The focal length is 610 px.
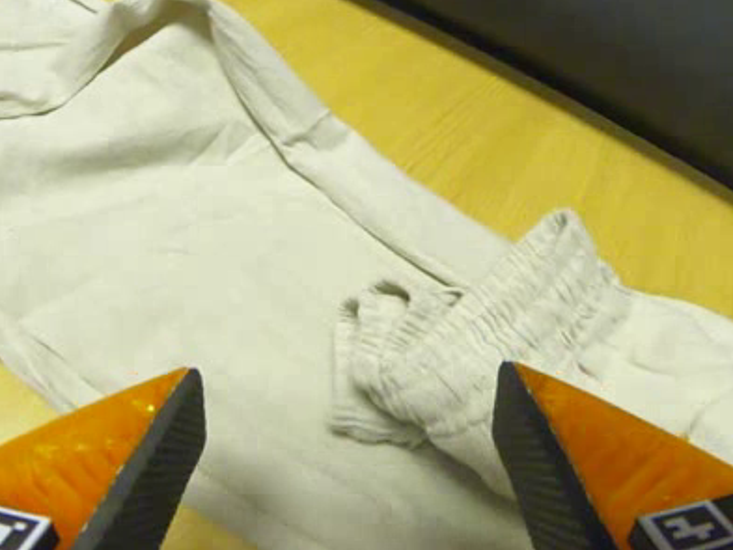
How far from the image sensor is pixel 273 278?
0.976ft

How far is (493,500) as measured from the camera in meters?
0.24

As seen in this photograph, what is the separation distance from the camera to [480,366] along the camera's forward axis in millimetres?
225

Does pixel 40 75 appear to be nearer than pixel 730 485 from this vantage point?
No

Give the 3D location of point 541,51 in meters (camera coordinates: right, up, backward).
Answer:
(0.167, 0.229, -0.503)

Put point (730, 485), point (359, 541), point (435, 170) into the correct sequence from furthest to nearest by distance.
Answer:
point (435, 170), point (359, 541), point (730, 485)

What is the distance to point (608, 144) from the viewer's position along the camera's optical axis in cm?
48.4

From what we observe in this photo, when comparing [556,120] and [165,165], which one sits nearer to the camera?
[165,165]

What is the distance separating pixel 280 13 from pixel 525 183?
0.963 feet

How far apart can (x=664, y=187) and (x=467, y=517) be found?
36.6 centimetres

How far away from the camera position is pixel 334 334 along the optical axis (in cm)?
26.6

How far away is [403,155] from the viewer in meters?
0.41

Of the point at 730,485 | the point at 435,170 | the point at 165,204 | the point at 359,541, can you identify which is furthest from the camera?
the point at 435,170

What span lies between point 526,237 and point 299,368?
0.12m

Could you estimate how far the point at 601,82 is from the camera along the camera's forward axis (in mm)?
492

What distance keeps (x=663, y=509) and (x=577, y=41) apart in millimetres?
496

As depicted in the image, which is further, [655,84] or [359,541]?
[655,84]

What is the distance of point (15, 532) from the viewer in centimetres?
7.5

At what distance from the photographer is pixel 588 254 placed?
26.3 centimetres

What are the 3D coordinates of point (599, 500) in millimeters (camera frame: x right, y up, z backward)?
(41, -49, -97)

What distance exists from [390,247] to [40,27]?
1.031 feet

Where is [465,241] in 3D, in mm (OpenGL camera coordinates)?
(54, 20, -324)

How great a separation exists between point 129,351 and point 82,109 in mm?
162
